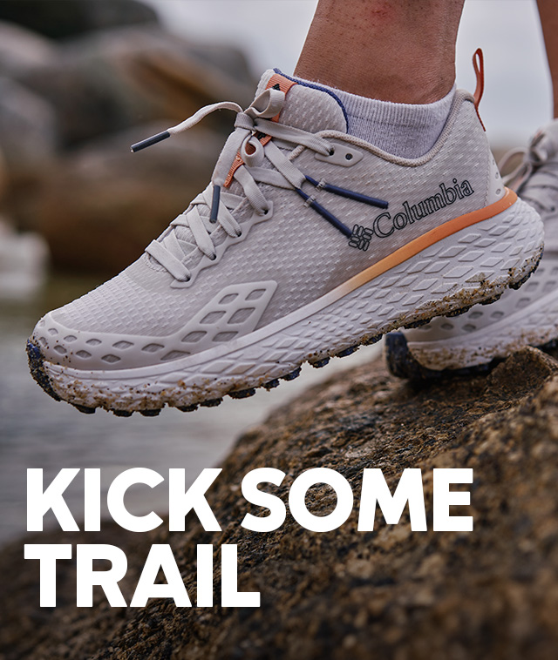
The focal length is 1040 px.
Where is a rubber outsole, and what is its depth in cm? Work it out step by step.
Location: (393, 352)
Edge pixels: (48, 393), (533, 272)
Size in pixels = √((533 - 48)² + (393 - 272)²) = 500 px
True size ≈ 30.5 cm
Depth = focal length × true size / size in pixels = 1040 × 30.5 / 500 = 63.4 cm
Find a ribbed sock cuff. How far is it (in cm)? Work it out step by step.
Location: (396, 123)
Edge pixels: (321, 84), (443, 128)
Size in pixels = √((443 - 321)² + (128 - 84)²) = 130 px
True size ≈ 7.0 cm
Depth = focal length × true size / size in pixels = 1040 × 7.0 / 130 = 56.0 cm
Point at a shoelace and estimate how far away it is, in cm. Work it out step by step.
Location: (247, 175)
Edge pixels: (147, 252), (306, 131)
Size in pixels = √((306 - 147)² + (252 - 131)²) = 200 px
True size ≈ 10.7 cm
Depth = focal length × true size / size in pixels = 1040 × 10.7 / 200 = 55.6 cm
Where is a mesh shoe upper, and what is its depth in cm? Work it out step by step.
Location: (282, 234)
Edge pixels: (44, 353), (480, 130)
Size in pixels = √((480 - 44)² + (353 - 130)²) = 490 px
True size ≈ 26.3 cm
Depth = focal length × true size / size in pixels = 1040 × 26.3 / 490 = 55.8 cm
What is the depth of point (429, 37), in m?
0.560
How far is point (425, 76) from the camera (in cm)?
56.4
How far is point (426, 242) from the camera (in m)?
0.570
